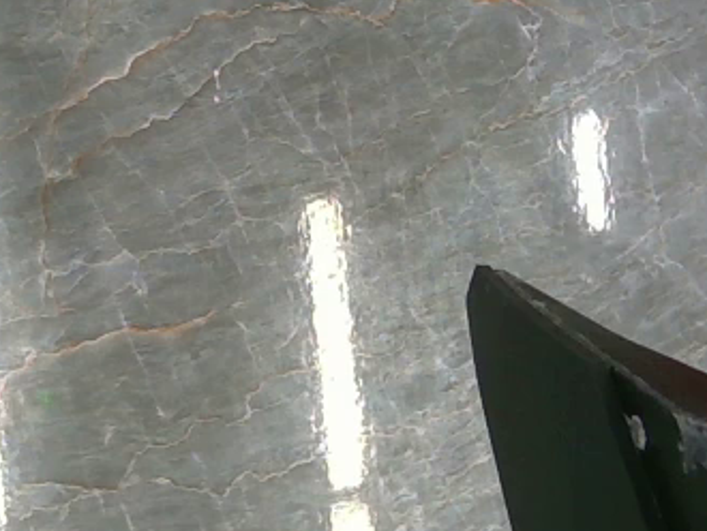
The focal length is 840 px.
Input: distance from camera to the surface at (457, 114)? Report lengths in centimetres. Number only.
Output: 33.5
Input: Please report the distance between the lens and the surface at (423, 281). Report lengths in centimetres. Number only.
Output: 33.9
Input: Would you say the surface at (350, 20) or the surface at (577, 360) is farther from the camera?
Output: surface at (350, 20)
Input: does the surface at (562, 422) sit further than 7.9cm away from the lens
Output: yes
Input: The surface at (594, 292) is how far from the camera? Report lengths in centimetres. Number only.
Output: 36.5
Input: Estimate the distance from the camera to the surface at (566, 76). Report lengths in centimetres. Number only.
Output: 34.9
